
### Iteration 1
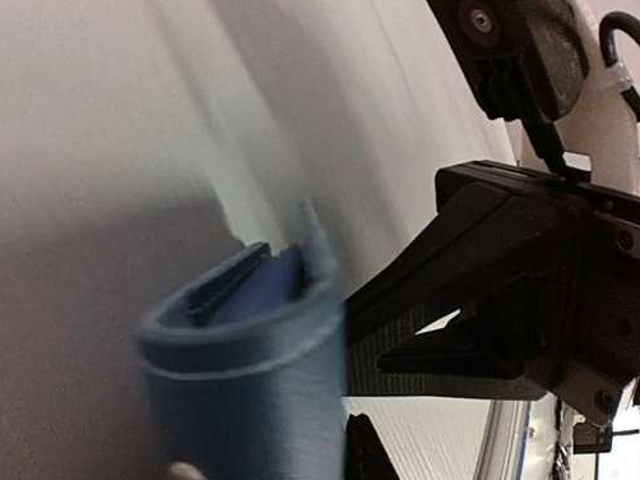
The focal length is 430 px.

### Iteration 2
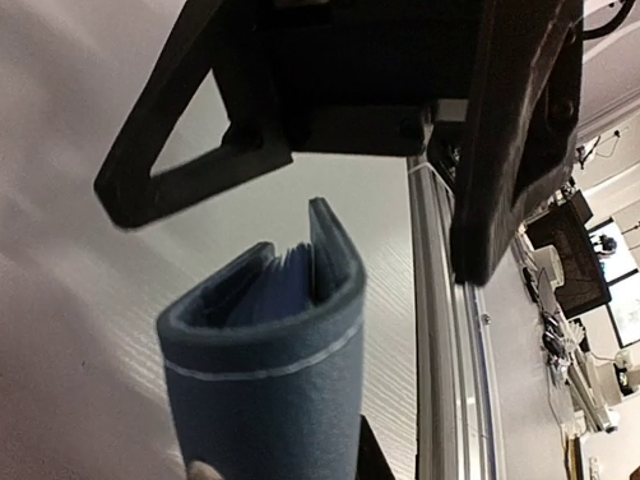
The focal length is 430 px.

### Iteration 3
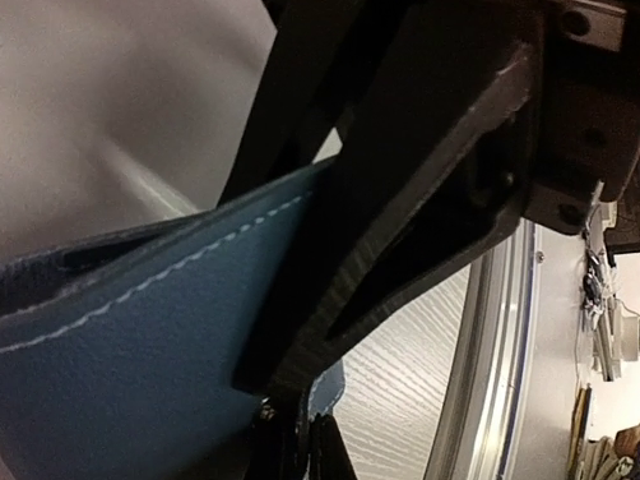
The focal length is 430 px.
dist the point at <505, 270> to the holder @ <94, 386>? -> 29.4 centimeters.
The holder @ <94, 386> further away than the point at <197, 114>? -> No.
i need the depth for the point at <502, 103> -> 6.8 centimeters.
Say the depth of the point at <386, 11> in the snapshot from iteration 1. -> 23.9 centimeters.
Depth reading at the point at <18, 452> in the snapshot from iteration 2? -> 8.6 centimeters.
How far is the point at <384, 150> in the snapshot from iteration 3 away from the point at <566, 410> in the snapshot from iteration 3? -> 55.2 centimeters.
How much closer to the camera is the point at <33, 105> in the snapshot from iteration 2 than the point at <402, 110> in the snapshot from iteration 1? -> 9.4 centimeters.
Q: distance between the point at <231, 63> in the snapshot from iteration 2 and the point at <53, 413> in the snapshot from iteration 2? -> 11.6 centimeters.
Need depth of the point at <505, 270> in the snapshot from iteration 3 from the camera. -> 29.6 centimeters.
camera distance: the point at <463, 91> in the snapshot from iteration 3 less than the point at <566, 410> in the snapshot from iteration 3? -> Yes.
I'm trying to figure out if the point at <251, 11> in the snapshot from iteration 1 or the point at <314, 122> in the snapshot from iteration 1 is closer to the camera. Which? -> The point at <251, 11> in the snapshot from iteration 1.
